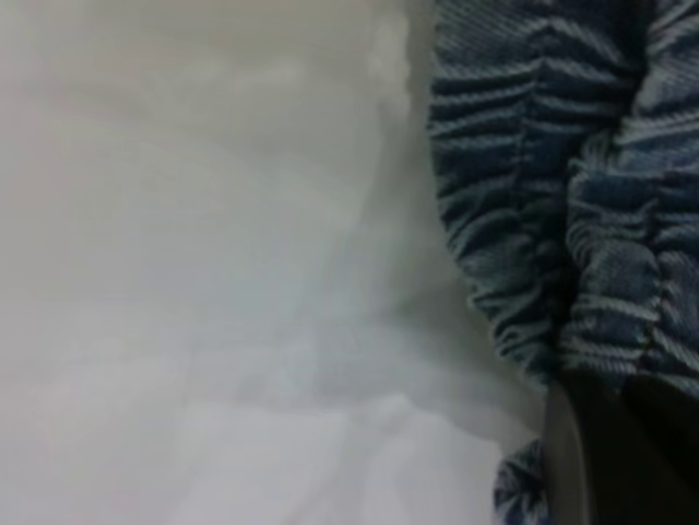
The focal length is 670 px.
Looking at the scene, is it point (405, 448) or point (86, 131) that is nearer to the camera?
point (86, 131)

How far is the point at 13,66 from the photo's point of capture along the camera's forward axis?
10.8 centimetres

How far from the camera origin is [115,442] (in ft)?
0.477

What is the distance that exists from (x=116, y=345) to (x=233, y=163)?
44 mm

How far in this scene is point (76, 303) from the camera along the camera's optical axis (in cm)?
13.0

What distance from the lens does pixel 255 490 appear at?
6.37 inches

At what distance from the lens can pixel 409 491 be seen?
0.175 metres

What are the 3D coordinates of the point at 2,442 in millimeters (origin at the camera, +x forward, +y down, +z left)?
(134, 34, 70)

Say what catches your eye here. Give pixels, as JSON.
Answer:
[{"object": "waistband", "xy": [547, 197]}]

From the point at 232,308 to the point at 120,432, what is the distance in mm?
37

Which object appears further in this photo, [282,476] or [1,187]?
[282,476]

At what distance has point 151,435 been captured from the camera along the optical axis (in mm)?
147

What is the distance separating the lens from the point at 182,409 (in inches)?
5.78

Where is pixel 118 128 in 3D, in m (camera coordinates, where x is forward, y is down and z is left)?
(0.118, -0.025, 0.042)

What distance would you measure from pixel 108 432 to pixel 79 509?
0.021 m

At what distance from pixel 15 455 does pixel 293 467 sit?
60 mm

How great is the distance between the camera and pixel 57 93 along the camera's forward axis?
0.369ft
